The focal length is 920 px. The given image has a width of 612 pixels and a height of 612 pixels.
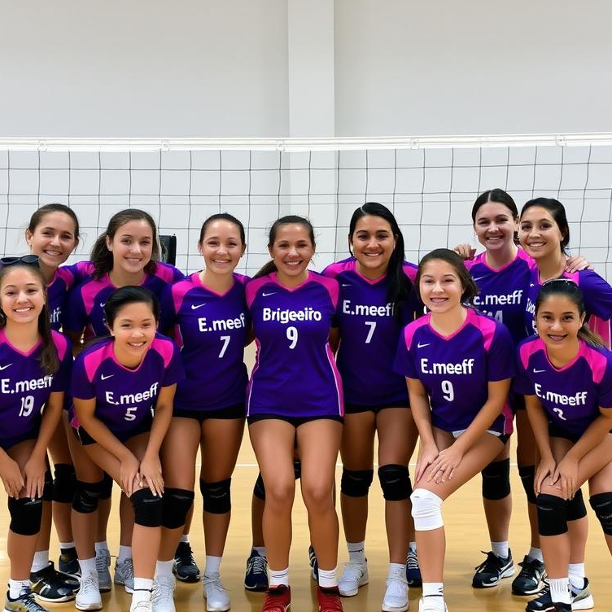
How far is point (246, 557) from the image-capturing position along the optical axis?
3.97m

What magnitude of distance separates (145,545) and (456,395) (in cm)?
121

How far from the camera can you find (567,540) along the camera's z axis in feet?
10.3

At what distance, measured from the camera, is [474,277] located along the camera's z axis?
3.64 m

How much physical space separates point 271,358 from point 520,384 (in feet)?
2.97

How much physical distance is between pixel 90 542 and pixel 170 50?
8.23 metres

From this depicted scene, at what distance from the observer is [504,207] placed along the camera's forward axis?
3.52 metres

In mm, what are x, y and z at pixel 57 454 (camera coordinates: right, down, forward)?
(-978, 584, 3604)

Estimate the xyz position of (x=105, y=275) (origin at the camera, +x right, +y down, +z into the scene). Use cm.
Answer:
(-77, -12, 357)

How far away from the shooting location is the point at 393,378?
3508 mm

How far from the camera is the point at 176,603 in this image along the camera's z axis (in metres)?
3.46

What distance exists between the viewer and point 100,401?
325cm

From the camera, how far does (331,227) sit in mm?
10484

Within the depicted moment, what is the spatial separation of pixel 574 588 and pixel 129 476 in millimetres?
1676

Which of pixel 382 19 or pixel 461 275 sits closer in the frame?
pixel 461 275

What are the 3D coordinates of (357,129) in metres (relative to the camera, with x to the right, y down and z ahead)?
(0.60, -2.04, 10.81)

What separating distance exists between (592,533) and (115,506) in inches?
94.2

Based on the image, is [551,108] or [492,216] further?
[551,108]

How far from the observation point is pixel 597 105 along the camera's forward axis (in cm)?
1075

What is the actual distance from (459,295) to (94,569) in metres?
1.70

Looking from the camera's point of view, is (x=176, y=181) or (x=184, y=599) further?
(x=176, y=181)
